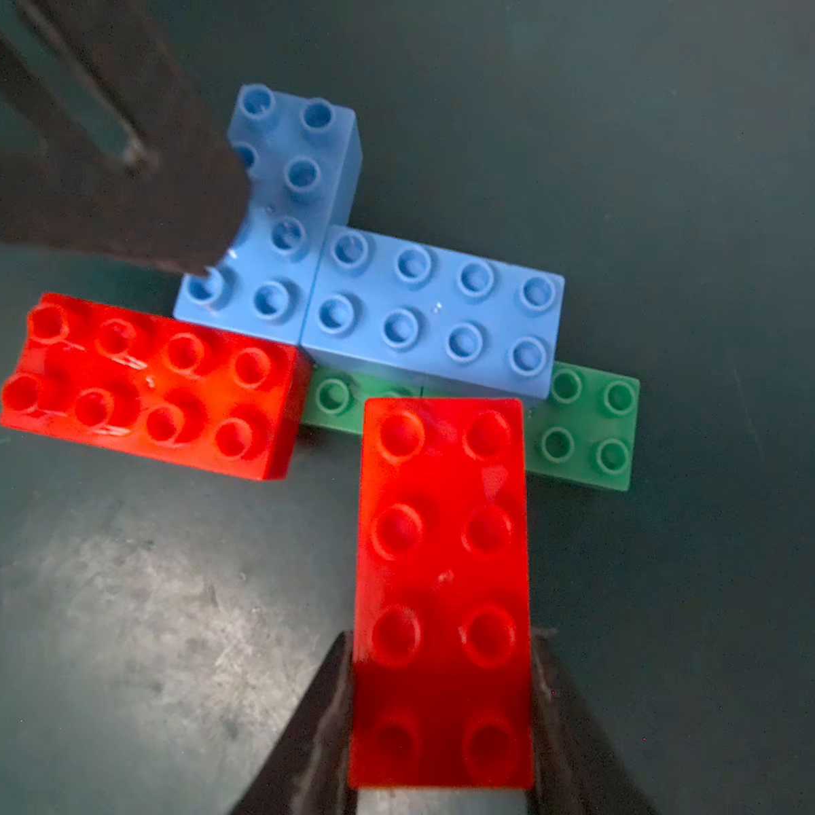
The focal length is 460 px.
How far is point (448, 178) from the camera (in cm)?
17.4
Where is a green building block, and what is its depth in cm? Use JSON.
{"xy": [578, 428], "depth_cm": 13.7}
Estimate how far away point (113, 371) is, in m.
0.119
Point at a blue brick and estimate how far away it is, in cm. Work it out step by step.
Location: (293, 137)
Endpoints: (240, 332), (310, 99)
Apparent size = sqrt((310 - 240)**2 + (332 - 99)**2) = 243 px
Real size ~ 6.2 cm
Depth = focal length * real size / apparent size = 460 * 6.2 / 243 = 11.7 cm
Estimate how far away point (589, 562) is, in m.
0.154
